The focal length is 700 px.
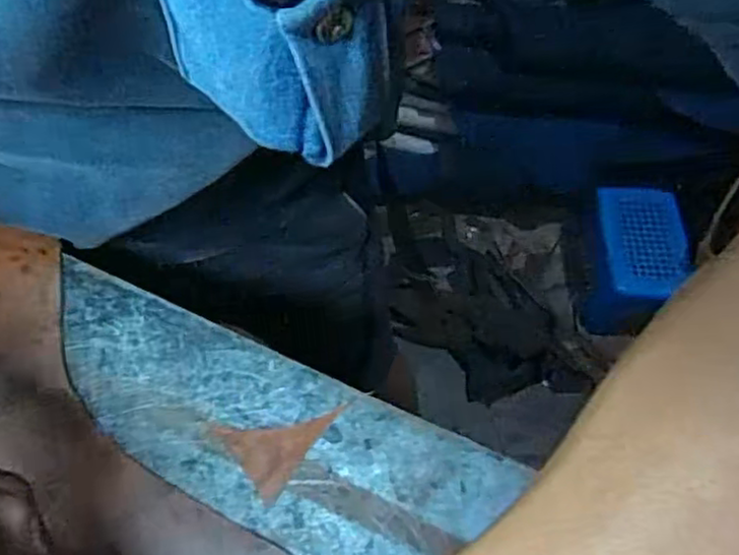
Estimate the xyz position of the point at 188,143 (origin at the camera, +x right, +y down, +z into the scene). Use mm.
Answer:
(-69, -51, 265)

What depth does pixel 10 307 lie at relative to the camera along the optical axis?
1.236ft

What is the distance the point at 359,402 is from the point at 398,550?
0.075 metres

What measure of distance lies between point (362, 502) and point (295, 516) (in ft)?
0.111

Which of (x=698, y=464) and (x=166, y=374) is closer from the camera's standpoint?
(x=698, y=464)

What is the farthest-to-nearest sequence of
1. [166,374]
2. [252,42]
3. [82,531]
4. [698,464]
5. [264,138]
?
[166,374]
[82,531]
[264,138]
[252,42]
[698,464]

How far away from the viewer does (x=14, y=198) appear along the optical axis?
13.58 inches

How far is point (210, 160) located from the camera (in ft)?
0.894

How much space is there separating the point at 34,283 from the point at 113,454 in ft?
0.346

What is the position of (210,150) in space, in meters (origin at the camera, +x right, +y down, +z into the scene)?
(-0.061, -0.048, 0.267)

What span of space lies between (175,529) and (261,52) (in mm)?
248

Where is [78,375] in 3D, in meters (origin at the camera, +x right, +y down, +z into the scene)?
(-0.153, 0.051, 0.368)

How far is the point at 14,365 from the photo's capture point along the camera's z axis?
0.368 metres

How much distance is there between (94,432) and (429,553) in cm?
17.8

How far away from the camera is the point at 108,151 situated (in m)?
0.272

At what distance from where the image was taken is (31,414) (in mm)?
359

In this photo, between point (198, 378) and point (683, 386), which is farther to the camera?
point (198, 378)

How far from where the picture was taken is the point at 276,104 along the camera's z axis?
197 mm

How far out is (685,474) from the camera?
5.76 inches

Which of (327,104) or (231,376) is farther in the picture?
(231,376)

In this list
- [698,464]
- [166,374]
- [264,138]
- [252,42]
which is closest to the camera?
[698,464]

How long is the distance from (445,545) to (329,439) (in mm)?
77

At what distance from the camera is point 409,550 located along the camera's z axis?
339 mm
